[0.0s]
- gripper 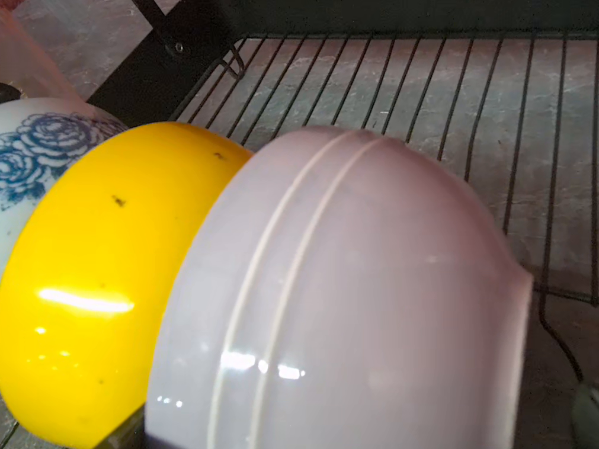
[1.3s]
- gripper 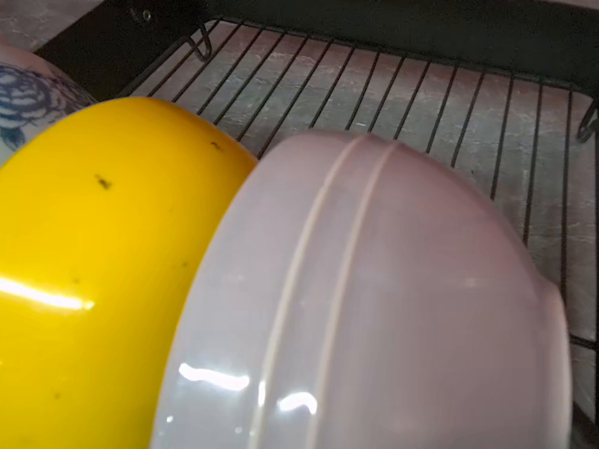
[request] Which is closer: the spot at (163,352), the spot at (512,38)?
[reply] The closer one is the spot at (163,352).
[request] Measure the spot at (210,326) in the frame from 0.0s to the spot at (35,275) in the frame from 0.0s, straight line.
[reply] About 6.2 cm, straight-line.
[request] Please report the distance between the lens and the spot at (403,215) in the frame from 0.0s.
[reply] I'd say 7.5 cm.
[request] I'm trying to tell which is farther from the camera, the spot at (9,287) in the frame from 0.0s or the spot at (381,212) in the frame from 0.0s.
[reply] The spot at (9,287) in the frame from 0.0s sits farther back.
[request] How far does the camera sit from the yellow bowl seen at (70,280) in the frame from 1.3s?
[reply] Around 9.4 cm.
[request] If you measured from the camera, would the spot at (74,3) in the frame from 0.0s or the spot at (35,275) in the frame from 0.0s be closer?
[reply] The spot at (35,275) in the frame from 0.0s is closest.
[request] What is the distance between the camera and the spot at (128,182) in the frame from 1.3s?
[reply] Maybe 10.7 cm.
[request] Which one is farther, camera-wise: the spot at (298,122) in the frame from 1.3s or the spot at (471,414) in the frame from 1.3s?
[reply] The spot at (298,122) in the frame from 1.3s, it's more distant.
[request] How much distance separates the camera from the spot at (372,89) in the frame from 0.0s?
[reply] About 26.3 cm.
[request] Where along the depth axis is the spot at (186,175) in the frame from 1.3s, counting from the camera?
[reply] About 11.3 cm from the camera.
